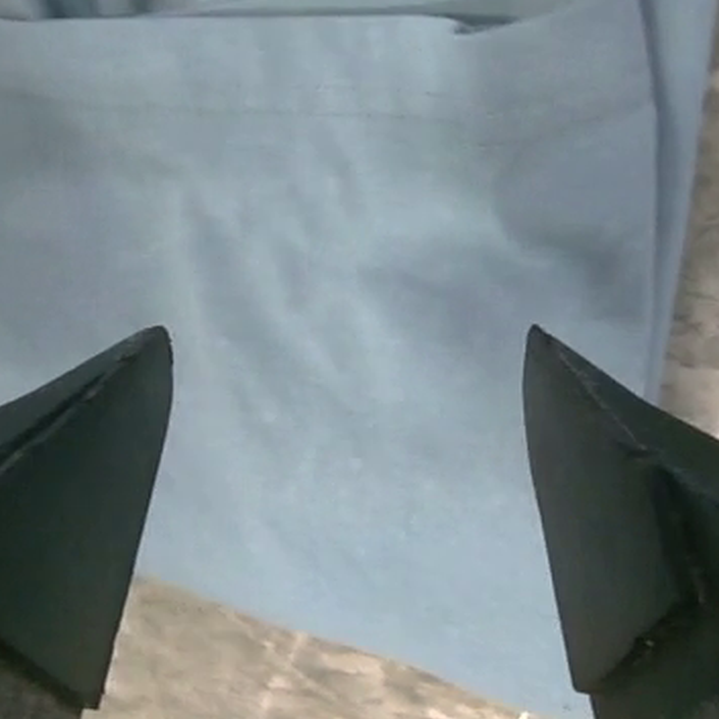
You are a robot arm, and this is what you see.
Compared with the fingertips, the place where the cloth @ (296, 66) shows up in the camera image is higher.
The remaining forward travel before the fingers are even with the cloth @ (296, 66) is 8.7 cm.
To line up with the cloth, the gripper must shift left.
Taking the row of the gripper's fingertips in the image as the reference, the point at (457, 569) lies below it.
